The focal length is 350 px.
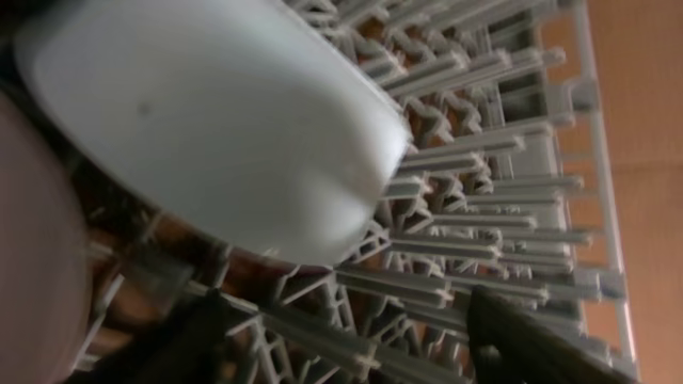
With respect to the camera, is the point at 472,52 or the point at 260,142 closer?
the point at 260,142

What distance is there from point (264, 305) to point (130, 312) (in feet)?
0.205

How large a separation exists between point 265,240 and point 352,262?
133 mm

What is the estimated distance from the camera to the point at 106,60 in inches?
3.00

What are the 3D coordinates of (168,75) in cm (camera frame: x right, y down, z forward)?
(-3.8, -2.6, 7.7)

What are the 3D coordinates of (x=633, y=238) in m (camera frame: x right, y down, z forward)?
(0.381, 0.062, 0.443)

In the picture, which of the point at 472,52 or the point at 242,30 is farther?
the point at 472,52

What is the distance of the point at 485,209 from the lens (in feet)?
1.011

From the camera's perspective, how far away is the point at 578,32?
30.9cm

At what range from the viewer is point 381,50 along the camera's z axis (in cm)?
25.4

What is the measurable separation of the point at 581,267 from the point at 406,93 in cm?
29.8

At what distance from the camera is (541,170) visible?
1.152 ft

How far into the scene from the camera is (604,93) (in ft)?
1.362

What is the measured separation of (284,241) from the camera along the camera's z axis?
9.8cm

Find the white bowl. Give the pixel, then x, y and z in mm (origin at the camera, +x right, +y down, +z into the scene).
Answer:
[215,118], at (-29, -17, 80)

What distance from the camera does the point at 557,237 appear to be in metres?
0.336

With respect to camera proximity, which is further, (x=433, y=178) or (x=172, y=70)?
(x=433, y=178)

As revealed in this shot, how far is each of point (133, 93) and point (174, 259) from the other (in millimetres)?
105
